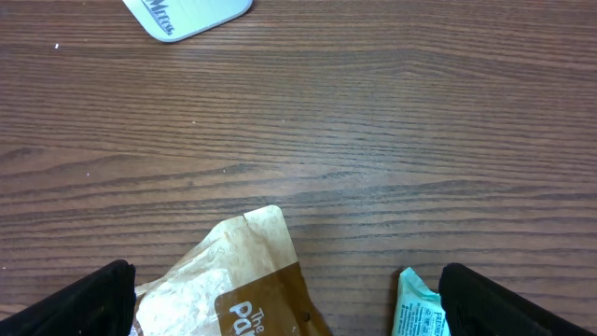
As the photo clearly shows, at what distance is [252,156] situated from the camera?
0.234 metres

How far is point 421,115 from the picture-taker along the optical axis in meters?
0.229

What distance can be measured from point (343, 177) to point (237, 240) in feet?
0.290

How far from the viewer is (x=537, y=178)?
21.4cm

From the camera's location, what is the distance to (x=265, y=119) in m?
0.239

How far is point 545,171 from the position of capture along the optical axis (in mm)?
215

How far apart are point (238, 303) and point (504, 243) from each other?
0.606ft

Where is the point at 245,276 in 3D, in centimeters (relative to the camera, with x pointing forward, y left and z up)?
(19.6, 3.2, -7.1)

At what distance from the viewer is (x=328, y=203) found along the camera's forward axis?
0.223 metres

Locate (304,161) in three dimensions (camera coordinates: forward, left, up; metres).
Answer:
(0.230, -0.007, 0.004)

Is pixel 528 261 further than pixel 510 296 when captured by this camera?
Yes

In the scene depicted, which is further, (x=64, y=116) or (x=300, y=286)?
(x=64, y=116)

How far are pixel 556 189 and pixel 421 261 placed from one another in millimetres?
109

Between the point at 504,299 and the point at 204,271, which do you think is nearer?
the point at 504,299

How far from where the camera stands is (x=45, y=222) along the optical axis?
237mm

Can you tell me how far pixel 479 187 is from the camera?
0.216 m

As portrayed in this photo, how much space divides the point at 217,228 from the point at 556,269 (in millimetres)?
233

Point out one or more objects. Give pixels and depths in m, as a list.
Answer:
- paper bag [252, 279]: 0.196 m
- table [374, 140]: 0.229 m
- pouch [416, 313]: 0.179 m
- scanner [187, 14]: 0.235 m
